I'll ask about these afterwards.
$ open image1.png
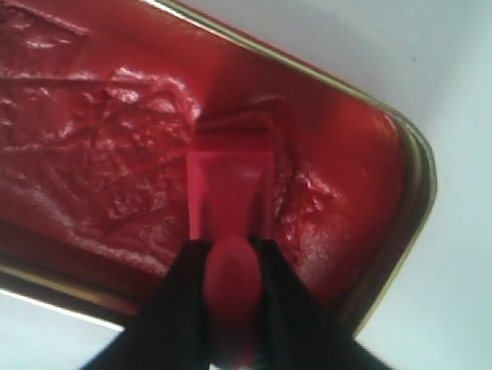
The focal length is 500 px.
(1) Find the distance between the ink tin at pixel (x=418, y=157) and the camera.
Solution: Roughly 145 millimetres from the viewpoint.
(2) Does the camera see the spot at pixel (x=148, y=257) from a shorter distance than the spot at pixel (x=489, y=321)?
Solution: Yes
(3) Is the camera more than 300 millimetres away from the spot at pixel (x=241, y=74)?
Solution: No
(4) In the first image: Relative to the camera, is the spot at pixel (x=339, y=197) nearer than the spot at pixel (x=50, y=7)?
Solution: No
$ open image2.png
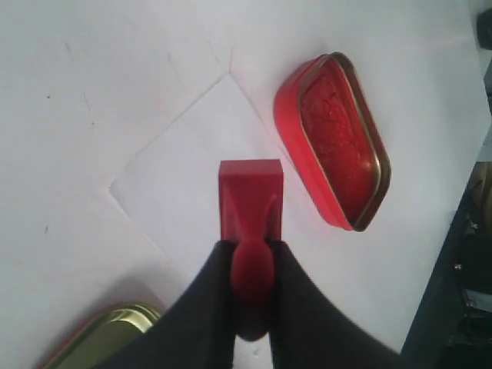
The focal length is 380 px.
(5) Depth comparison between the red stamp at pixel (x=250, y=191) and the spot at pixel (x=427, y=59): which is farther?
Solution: I'd go with the spot at pixel (x=427, y=59).
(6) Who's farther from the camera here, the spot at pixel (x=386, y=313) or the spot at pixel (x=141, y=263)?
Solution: I think the spot at pixel (x=386, y=313).
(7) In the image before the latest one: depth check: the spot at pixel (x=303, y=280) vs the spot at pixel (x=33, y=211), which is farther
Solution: The spot at pixel (x=303, y=280) is the more distant one.
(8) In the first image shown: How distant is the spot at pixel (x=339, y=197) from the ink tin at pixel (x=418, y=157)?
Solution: Straight line: 25 millimetres.
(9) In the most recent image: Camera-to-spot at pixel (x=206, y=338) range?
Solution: I'd say 67 millimetres.
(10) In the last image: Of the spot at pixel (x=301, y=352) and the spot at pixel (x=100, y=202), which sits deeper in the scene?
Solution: I think the spot at pixel (x=100, y=202).
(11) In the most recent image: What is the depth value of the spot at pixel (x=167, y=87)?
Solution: 202 millimetres.
